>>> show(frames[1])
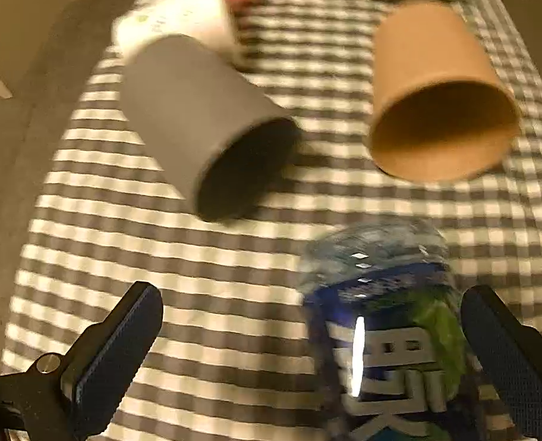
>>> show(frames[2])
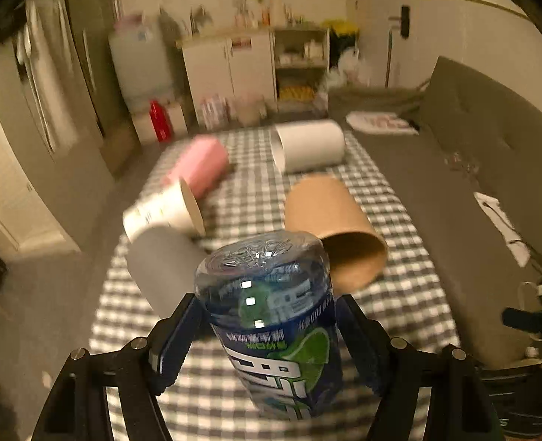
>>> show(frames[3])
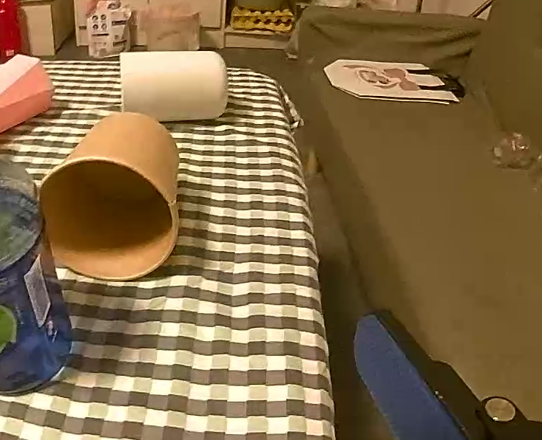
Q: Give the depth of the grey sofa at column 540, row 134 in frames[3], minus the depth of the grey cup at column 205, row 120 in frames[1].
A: 71.6 cm
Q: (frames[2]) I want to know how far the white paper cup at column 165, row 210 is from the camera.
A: 21.7 cm
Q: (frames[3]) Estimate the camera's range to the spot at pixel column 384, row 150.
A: 86.2 cm
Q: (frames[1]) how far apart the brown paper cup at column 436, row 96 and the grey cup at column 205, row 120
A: 16.6 cm
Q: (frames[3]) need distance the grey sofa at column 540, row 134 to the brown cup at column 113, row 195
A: 92.7 cm
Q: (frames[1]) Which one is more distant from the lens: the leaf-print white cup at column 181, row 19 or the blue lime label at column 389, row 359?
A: the leaf-print white cup
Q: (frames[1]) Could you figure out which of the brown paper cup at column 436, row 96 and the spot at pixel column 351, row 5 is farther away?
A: the spot at pixel column 351, row 5
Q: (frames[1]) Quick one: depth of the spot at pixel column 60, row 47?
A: 104.7 cm
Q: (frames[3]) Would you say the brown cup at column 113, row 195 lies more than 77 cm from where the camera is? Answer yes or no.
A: no
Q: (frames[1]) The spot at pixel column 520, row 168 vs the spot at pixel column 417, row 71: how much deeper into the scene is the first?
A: 5.9 cm
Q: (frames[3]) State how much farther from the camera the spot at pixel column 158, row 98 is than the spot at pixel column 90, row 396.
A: 19.0 cm
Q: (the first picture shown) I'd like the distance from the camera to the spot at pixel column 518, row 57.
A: 25.2 cm
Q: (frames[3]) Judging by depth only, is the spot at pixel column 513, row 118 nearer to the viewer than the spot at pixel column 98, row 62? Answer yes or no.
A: no
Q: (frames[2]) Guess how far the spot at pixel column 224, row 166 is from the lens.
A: 33.5 cm
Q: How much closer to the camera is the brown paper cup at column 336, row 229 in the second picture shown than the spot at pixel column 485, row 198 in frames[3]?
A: 62.9 cm
